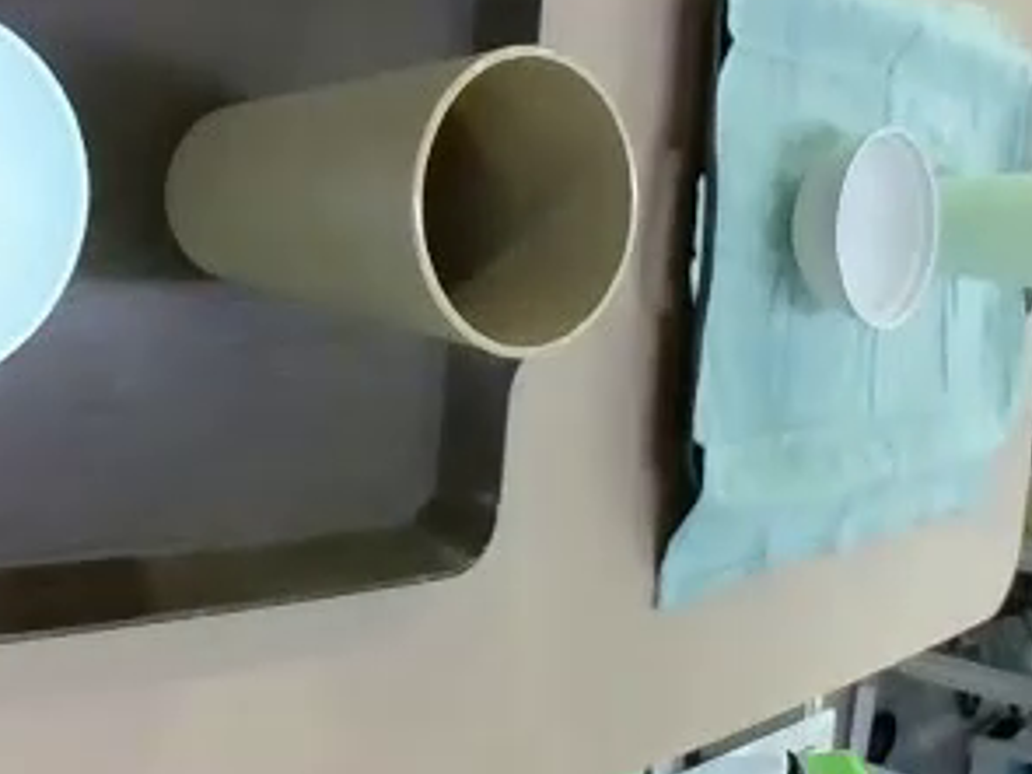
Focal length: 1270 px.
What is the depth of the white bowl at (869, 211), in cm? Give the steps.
Actual size ≈ 10.4 cm
Edge pixels: (864, 138), (864, 320)
Size in the image = 320 - 138 = 182 px
Distance from the camera = focal length * actual size / size in the image = 1270 * 10.4 / 182 = 72.6 cm
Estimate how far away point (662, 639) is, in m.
0.695
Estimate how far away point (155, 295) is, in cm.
45.0
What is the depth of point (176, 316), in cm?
45.7
